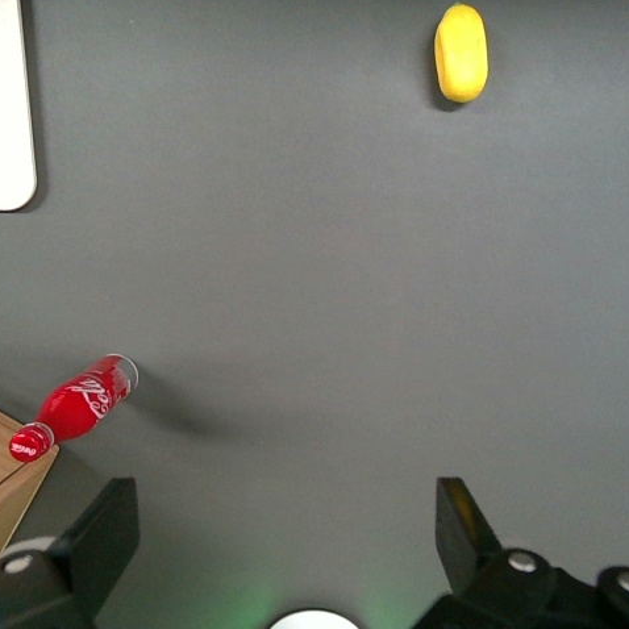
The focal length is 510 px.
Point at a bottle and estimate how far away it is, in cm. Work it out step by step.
Location: (76, 405)
Endpoints: (56, 388), (88, 430)
Size in pixels = √((88 − 56)² + (430 − 388)²) = 53 px
Real size ≈ 5.0 cm
Depth = focal length × real size / size in pixels = 510 × 5.0 / 53 = 48.1 cm
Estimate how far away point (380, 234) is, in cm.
55.0
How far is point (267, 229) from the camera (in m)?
0.550
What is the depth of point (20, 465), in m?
0.558
